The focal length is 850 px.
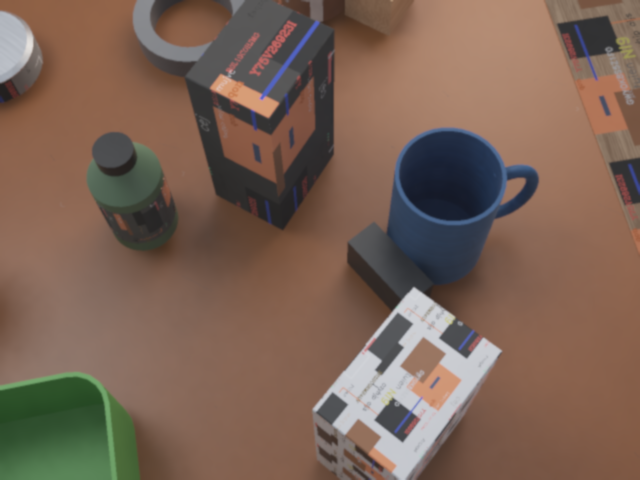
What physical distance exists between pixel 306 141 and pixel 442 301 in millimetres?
168

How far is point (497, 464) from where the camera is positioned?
2.049 feet

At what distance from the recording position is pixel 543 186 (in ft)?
2.366

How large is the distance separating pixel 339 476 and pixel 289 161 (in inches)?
9.20

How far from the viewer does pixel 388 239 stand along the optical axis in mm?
657

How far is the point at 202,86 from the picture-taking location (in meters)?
0.565

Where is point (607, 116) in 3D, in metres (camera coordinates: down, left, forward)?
(-0.271, -0.631, 1.861)

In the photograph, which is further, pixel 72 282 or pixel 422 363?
pixel 72 282

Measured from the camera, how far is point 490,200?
645mm

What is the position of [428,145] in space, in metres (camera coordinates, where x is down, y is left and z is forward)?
(-0.070, -0.081, 0.631)

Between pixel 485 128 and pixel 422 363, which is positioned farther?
pixel 485 128

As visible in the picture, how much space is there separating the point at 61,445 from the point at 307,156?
288 millimetres

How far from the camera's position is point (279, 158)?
0.610 m

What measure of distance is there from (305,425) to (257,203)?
18.0 centimetres

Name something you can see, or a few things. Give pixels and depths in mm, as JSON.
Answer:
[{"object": "box", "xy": [266, 108], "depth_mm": 556}]

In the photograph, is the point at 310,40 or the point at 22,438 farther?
the point at 22,438

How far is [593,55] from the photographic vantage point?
1.930 meters

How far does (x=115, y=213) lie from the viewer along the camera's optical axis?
64.0cm
